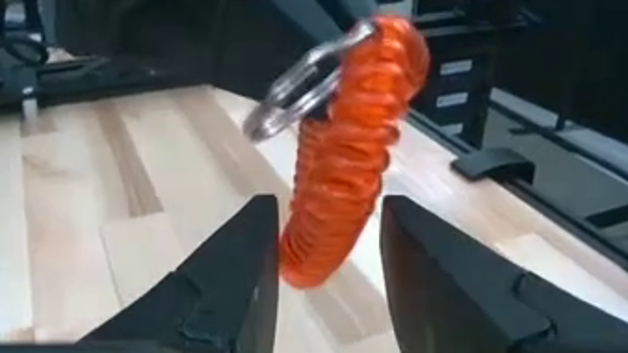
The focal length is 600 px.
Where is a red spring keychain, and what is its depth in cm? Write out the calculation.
Location: (342, 153)
Edges: (252, 113), (384, 166)
Size in the image = √((384 - 252)² + (166 - 113)²) = 142 px
Actual size ≈ 2.5 cm
Depth = focal length · actual size / size in the image = 600 · 2.5 / 142 = 10.6 cm
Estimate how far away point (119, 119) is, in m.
0.541
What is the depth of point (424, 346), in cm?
8.4
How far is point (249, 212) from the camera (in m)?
0.097
